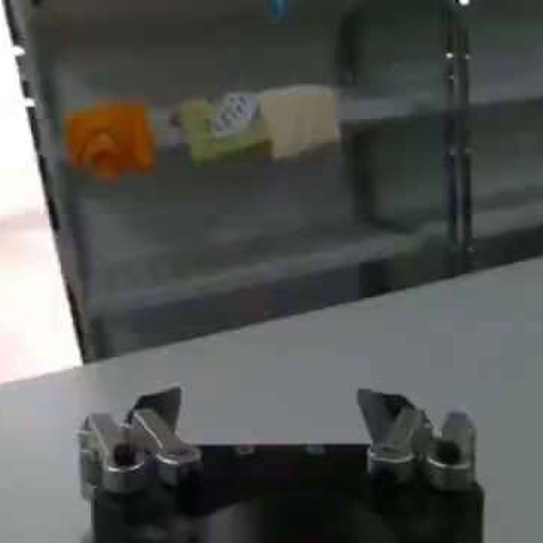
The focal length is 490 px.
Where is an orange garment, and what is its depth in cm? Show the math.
Location: (109, 139)
Opposite edges: (67, 150), (150, 134)
Span in the image = √((150 - 67)² + (150 - 134)²) = 85 px
True span ≈ 18.1 cm
Depth = focal length × true span / span in the image = 490 × 18.1 / 85 = 104.3 cm
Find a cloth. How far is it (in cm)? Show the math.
Location: (296, 107)
Opposite edges: (294, 85), (307, 149)
Span in the image = √((307 - 294)² + (149 - 85)²) = 65 px
True span ≈ 15.4 cm
Depth = focal length × true span / span in the image = 490 × 15.4 / 65 = 116.1 cm
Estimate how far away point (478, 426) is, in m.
0.40
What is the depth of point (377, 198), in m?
1.55
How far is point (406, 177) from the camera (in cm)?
138.0
